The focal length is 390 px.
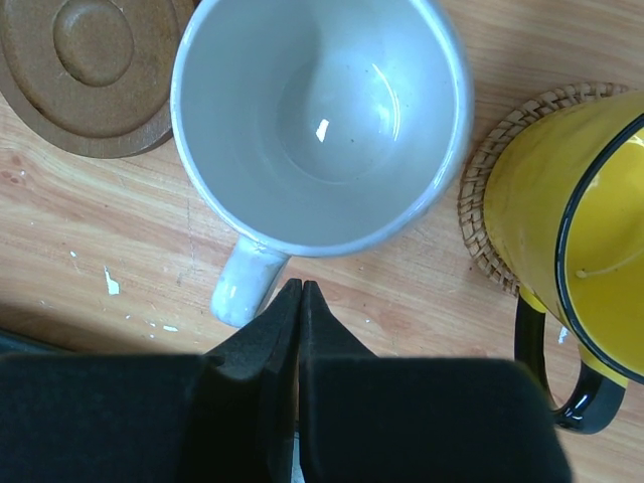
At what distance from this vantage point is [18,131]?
0.685 feet

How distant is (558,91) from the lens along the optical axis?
0.576 feet

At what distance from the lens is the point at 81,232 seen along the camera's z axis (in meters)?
0.220

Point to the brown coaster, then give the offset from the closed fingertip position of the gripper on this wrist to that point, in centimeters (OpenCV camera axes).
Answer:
(92, 60), offset (-10.5, -10.7, 4.1)

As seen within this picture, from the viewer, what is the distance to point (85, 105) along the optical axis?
0.632 ft

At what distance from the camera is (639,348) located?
0.125m

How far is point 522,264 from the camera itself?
0.137 metres

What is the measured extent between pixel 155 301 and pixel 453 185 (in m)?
0.176

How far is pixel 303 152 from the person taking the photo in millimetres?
186

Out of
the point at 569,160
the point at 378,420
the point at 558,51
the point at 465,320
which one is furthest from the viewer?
the point at 465,320

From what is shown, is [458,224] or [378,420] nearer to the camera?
[378,420]

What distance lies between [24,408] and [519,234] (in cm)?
13.8

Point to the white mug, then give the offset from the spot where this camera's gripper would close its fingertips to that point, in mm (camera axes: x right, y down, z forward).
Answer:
(322, 121), offset (8, -75, 34)

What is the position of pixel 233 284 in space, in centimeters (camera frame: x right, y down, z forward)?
(-2.8, 1.5, 12.8)

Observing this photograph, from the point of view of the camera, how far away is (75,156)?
0.209 meters

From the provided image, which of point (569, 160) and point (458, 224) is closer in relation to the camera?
point (569, 160)

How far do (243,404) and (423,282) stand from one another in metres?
0.173

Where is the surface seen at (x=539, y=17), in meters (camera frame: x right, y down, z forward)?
(0.097, -0.098, 0.171)

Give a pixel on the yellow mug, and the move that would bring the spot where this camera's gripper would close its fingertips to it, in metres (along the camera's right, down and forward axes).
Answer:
(543, 201), offset (0.074, -0.031, -0.033)

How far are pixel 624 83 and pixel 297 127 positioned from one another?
148 millimetres
